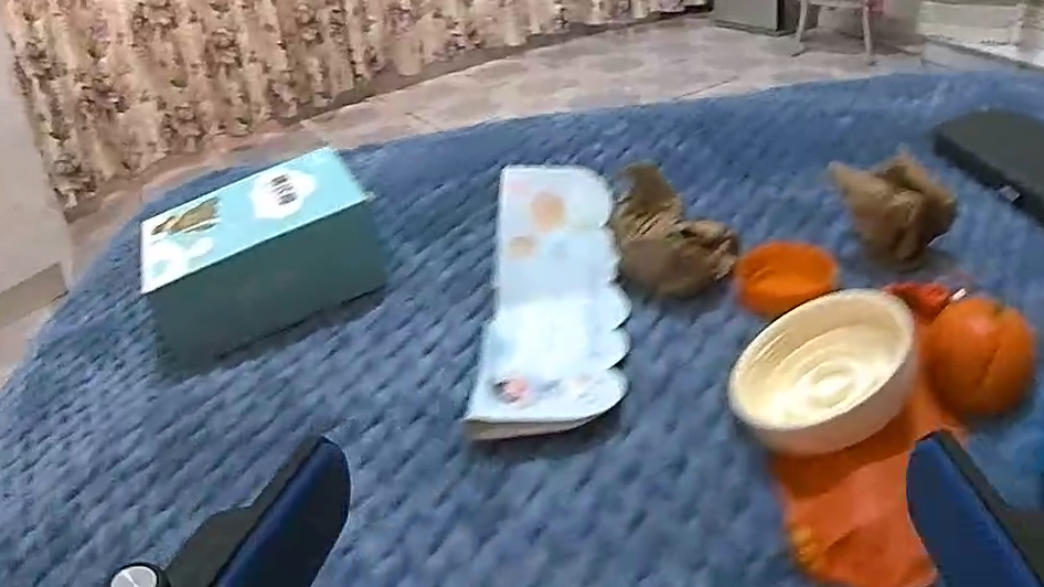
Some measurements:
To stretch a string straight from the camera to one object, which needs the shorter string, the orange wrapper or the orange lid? The orange wrapper
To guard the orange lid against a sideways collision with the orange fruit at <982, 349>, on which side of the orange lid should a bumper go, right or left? Right
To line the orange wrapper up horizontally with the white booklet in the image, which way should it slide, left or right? Left
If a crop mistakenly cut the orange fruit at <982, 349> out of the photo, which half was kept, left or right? Left
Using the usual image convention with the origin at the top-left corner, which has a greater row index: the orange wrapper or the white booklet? The orange wrapper
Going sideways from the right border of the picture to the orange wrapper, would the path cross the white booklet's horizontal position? No
